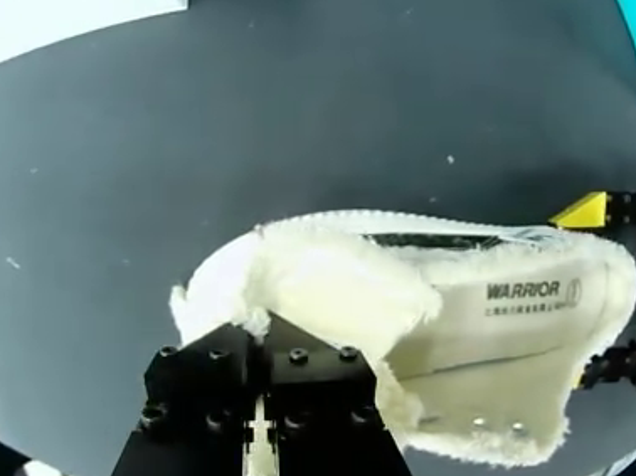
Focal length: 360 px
Question: is the spot at (475, 251) closer than 40 cm to the camera
Answer yes or no.
Answer: Yes.

Question: What distance separates the spot at (19, 419) from the camera? Measure in centimetres.
Answer: 21 cm.

Question: depth of the spot at (293, 56)
Measure in centimetres.
Answer: 19 cm.

Question: Can you tell if the spot at (150, 325) is more than 10 cm away from the camera? Answer yes or no.
Answer: Yes.

Question: Please give distance of the spot at (475, 251) from the spot at (150, 325). Measure in centimetres.
Answer: 19 cm.

Question: Measure the spot at (293, 56) to the spot at (377, 12), straight line. Measure in centimetres.
Answer: 6 cm.

